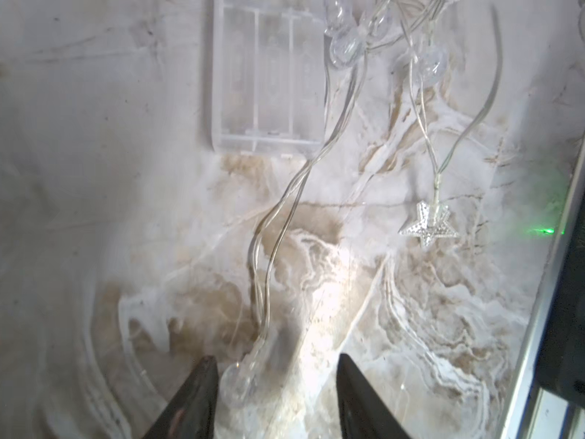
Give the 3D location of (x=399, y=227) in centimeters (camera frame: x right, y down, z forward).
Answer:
(5.8, 0.4, 13.9)

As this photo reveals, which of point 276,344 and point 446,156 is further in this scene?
point 446,156

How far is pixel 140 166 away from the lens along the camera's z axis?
11.0 cm

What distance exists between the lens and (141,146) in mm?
111

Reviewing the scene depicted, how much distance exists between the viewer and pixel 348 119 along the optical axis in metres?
0.138

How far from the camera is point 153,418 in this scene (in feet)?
0.332

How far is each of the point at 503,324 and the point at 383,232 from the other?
0.091m

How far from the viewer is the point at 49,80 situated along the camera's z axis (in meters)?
0.105

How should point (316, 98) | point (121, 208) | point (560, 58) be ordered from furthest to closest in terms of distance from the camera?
1. point (560, 58)
2. point (316, 98)
3. point (121, 208)

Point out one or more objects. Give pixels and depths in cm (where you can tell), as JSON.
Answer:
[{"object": "silver star", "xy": [429, 224], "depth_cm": 14.4}, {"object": "bulb", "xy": [235, 379], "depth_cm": 11.1}, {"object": "string light", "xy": [259, 236]}, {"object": "see-through battery box", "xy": [268, 76]}]

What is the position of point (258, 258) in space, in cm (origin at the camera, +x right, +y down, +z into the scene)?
(-1.7, 1.8, 11.9)

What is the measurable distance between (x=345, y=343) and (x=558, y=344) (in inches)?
5.22

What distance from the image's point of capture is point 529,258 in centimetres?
15.9

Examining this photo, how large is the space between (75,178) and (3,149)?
0.029 m

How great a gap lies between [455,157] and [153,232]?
0.170 meters

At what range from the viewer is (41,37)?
0.346 feet

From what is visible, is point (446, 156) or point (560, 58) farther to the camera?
point (560, 58)

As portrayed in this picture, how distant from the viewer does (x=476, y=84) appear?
16.2cm
